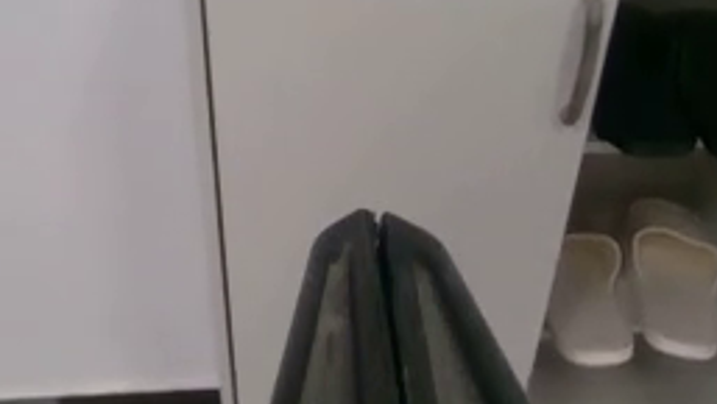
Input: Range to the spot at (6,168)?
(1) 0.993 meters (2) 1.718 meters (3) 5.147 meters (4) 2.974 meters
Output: (1)
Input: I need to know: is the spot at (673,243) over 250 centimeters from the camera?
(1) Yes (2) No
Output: (2)
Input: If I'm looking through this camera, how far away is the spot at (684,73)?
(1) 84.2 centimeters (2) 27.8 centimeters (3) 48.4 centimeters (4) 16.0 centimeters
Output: (1)
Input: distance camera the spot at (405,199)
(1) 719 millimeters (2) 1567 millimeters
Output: (1)
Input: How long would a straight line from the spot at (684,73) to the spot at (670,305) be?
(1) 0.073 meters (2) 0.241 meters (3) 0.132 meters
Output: (2)
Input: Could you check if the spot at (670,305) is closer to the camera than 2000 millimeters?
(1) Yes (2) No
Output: (1)
